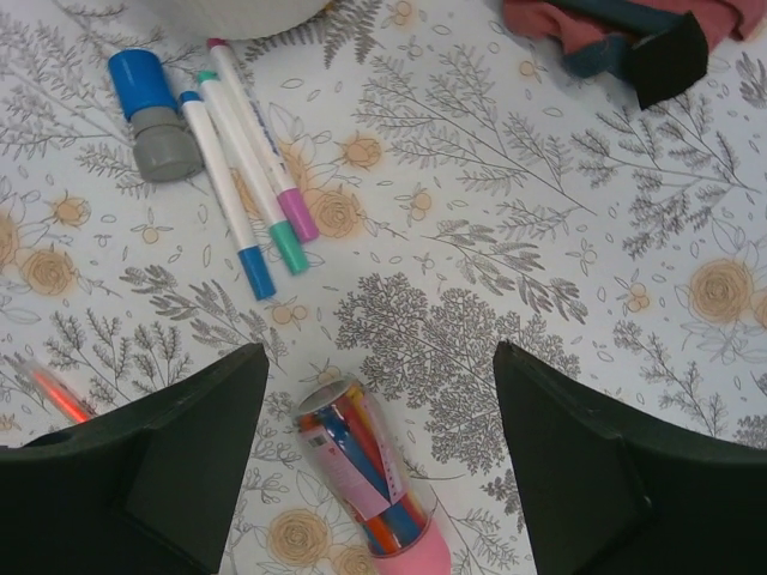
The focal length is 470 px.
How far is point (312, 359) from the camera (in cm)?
28.3
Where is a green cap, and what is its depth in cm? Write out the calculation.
Pixel: (281, 232)
Endpoints: (277, 223), (301, 271)
Size in pixels = sqrt((301 - 277)**2 + (271 - 223)**2) = 54 px
Actual size ~ 3.0 cm
Depth = focal length * actual size / size in pixels = 470 * 3.0 / 54 = 26.1 cm
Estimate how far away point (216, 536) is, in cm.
10.5
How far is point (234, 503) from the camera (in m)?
0.12
